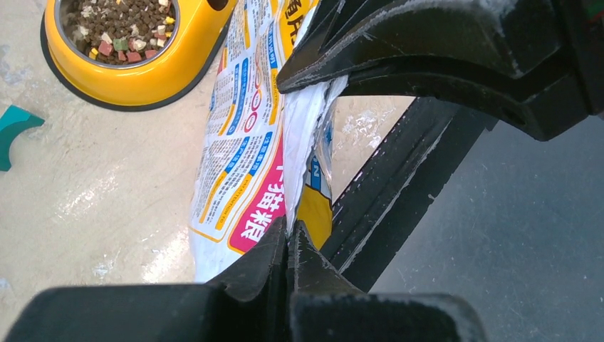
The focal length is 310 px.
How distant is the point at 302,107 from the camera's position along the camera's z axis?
13.7 centimetres

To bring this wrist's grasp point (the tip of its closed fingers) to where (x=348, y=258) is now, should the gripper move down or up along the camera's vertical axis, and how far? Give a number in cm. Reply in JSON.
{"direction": "down", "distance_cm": 9.2}

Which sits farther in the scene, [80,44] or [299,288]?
[80,44]

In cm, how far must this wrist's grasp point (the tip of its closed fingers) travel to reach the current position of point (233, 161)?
5.3

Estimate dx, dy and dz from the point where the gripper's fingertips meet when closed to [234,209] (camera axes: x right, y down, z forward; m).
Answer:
(-0.029, -0.006, 0.007)

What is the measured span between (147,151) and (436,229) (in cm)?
41.0

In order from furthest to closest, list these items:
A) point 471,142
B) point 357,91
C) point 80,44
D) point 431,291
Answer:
point 471,142
point 431,291
point 80,44
point 357,91

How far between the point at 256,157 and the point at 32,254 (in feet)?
1.239

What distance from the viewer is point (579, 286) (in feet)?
1.523

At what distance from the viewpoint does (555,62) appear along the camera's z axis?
7.2cm

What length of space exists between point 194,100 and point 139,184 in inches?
5.14

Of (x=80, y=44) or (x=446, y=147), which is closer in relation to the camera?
(x=80, y=44)

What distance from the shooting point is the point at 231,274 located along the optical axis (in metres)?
0.081

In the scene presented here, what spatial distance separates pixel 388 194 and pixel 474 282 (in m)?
0.180

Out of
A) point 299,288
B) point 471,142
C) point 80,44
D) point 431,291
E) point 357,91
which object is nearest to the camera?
point 299,288

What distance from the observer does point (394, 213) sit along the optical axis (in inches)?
17.02

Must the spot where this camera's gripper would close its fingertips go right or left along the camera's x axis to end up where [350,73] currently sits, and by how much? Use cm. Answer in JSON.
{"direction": "right", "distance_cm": 2.6}

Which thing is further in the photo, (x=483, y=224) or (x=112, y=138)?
(x=483, y=224)

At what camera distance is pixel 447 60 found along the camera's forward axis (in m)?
0.093

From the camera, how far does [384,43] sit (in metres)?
0.097

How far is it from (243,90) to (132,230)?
284 millimetres

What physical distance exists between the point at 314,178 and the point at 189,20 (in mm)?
309

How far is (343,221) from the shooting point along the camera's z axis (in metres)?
0.423

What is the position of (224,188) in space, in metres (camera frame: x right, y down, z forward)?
(-0.046, 0.008, 0.170)

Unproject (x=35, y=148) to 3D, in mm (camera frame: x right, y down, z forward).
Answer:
(-335, -31, 374)

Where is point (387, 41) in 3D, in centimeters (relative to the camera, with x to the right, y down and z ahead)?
(2.5, -4.2, 9.6)

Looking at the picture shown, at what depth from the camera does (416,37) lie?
0.279 ft
